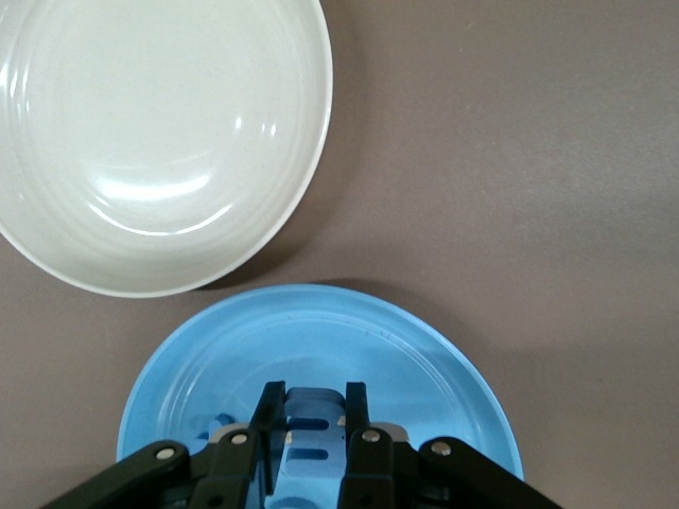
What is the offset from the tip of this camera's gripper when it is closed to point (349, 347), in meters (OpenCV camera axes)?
(0.015, -0.014, 0.042)

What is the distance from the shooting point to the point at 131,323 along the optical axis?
23.7cm

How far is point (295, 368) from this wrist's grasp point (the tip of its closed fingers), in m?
0.053

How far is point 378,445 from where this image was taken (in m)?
0.113

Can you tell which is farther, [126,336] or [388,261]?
[126,336]

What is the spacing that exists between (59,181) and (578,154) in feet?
0.891

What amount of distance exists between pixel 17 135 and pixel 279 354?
185mm

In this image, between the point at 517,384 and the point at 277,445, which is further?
the point at 517,384

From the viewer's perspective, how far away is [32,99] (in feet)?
0.726

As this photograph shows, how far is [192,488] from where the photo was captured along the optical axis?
0.104 metres

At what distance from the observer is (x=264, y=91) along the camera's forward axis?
0.202 metres

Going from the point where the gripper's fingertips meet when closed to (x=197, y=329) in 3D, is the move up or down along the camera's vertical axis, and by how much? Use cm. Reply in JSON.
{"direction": "up", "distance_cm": 2.3}

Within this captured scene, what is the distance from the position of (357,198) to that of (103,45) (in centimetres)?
16.0

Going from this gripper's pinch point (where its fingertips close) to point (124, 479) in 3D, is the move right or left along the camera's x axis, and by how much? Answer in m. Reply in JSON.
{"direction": "left", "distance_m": 0.042}

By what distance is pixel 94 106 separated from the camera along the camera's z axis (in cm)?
22.3

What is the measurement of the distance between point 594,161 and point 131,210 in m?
0.241

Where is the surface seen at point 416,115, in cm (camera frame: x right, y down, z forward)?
(3.8, -7.1, 20.6)

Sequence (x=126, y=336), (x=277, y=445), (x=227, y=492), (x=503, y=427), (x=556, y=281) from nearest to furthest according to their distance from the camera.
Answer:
(x=227, y=492) → (x=277, y=445) → (x=503, y=427) → (x=556, y=281) → (x=126, y=336)

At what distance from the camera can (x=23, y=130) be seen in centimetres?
22.1

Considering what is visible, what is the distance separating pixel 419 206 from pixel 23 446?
280mm

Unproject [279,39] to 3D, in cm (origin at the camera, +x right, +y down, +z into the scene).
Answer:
(-3.0, -10.5, 19.7)

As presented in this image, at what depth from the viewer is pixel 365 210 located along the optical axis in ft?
0.699

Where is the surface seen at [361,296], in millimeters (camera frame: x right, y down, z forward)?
(9, 18, 186)

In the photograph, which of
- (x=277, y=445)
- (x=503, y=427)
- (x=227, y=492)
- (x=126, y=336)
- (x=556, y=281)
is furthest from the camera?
(x=126, y=336)

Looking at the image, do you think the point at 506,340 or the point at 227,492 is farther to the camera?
the point at 506,340

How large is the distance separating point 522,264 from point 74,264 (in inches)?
9.05

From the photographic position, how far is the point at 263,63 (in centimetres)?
20.1
